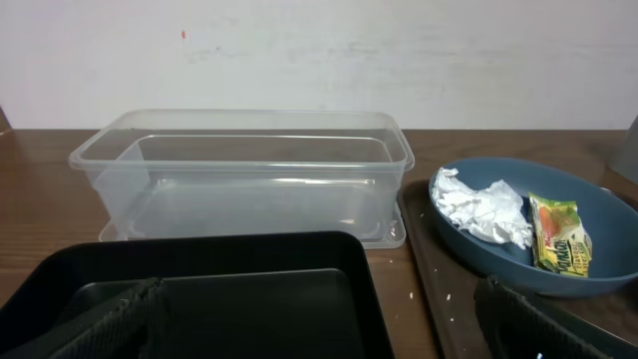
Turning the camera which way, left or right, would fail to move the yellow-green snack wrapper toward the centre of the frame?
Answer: left
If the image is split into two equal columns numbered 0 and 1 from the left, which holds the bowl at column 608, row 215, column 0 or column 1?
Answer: column 1
